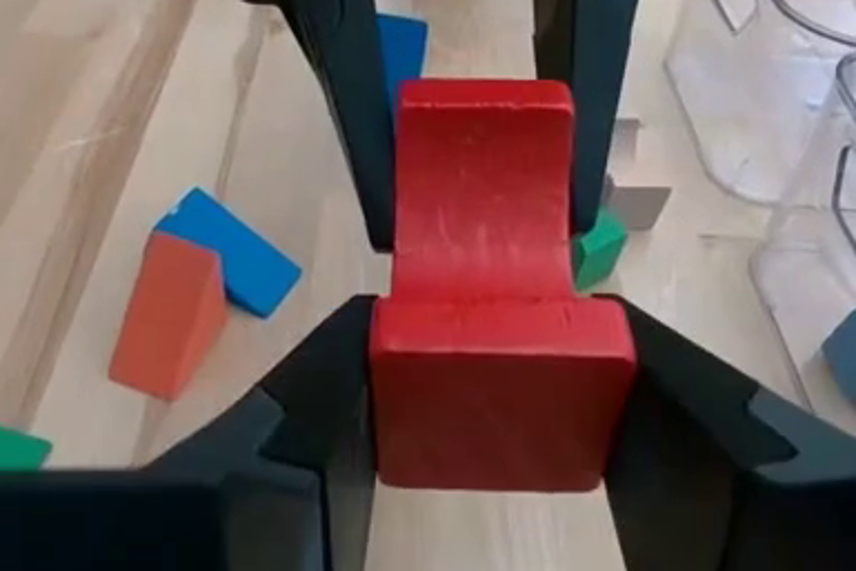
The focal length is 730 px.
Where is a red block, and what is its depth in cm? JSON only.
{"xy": [503, 354], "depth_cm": 8.5}
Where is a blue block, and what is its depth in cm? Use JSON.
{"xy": [261, 272], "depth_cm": 30.6}
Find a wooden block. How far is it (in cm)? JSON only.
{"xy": [176, 314], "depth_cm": 27.0}
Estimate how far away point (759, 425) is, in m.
0.066
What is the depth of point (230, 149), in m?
0.368
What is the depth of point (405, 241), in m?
0.109
